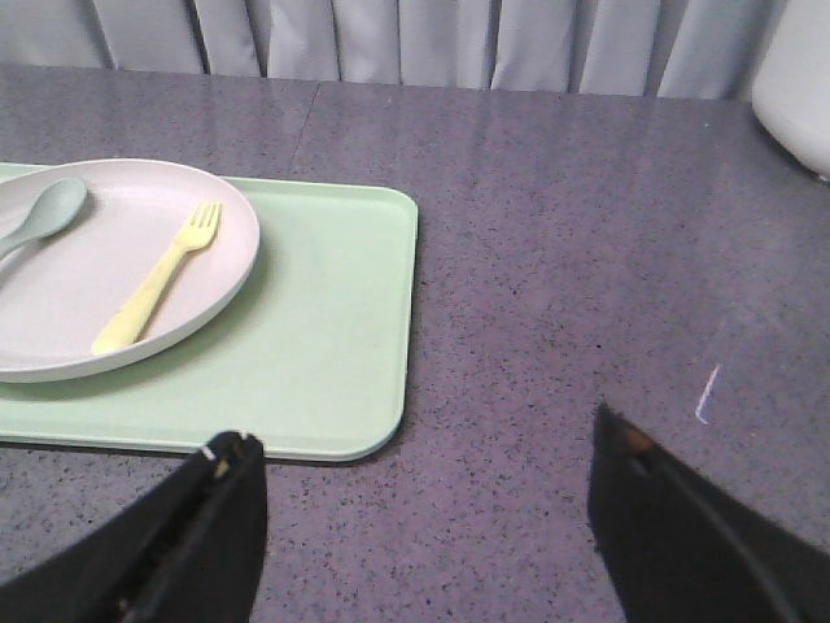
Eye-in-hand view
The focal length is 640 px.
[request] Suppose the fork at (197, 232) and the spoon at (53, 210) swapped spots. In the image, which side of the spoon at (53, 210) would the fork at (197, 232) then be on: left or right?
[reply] left
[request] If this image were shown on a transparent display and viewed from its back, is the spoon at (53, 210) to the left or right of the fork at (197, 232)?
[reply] right
